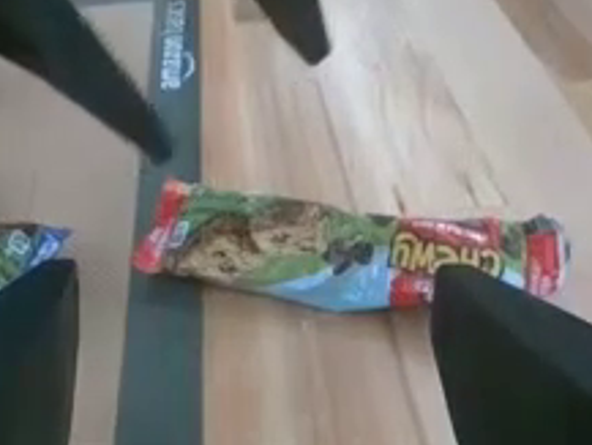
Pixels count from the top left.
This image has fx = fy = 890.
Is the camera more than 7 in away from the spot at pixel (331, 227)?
Yep
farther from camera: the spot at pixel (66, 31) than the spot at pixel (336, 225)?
Nope
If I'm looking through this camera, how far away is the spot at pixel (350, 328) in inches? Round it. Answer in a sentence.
I'd say 11 in.
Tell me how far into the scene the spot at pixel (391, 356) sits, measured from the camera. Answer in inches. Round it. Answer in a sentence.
The depth is 11 in.
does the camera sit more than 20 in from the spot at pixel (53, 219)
Nope
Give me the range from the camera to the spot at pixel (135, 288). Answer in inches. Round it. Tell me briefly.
Roughly 12 in.
